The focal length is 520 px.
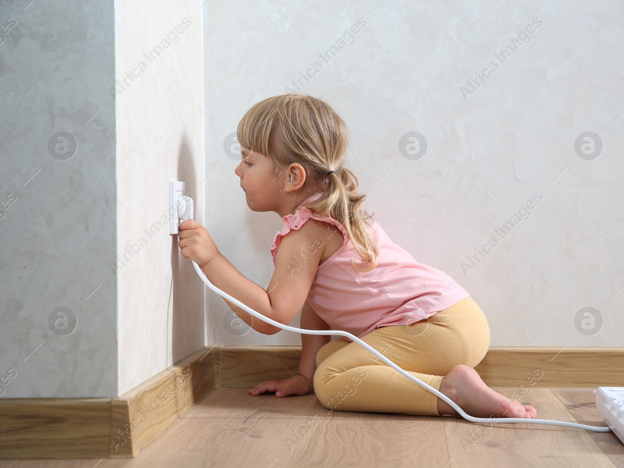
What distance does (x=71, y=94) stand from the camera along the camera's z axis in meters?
0.75

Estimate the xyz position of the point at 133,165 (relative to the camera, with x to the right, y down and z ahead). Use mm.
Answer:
(-271, -104, 799)

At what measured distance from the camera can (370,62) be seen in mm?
1168

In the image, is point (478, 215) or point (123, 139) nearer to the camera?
point (123, 139)

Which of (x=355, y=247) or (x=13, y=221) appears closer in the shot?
(x=13, y=221)

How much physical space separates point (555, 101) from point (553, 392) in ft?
2.07

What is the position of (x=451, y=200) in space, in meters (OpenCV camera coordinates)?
(0.31, -0.08, 1.16)

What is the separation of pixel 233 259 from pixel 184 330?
0.68 ft

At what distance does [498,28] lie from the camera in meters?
1.14

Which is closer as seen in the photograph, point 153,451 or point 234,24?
point 153,451

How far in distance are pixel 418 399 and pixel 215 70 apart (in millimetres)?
828

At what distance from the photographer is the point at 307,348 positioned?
1.15 metres

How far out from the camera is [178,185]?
39.2 inches

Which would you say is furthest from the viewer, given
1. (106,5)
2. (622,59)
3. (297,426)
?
(622,59)

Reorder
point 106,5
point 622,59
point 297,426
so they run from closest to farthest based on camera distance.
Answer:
point 106,5 → point 297,426 → point 622,59

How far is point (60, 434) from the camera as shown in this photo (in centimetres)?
75

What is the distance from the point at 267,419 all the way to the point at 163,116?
569 mm

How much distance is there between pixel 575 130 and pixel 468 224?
31 cm

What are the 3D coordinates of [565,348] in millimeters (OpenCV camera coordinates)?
(558, 251, 1136)

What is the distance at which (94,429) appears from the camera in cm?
74

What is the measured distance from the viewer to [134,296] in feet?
2.64

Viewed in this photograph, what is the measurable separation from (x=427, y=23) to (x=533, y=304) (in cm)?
67

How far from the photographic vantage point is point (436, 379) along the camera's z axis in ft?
3.11
